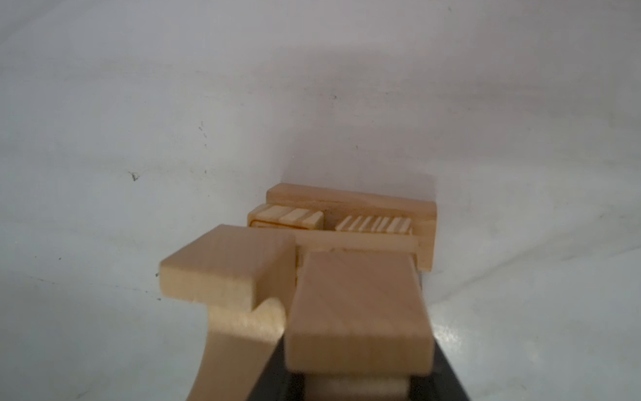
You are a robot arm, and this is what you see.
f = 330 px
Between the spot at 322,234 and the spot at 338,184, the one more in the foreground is the spot at 322,234.
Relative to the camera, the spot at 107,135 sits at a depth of 0.19 m.
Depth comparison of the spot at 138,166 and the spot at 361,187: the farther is the spot at 138,166.
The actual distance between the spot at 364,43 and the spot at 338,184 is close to 0.06 m.
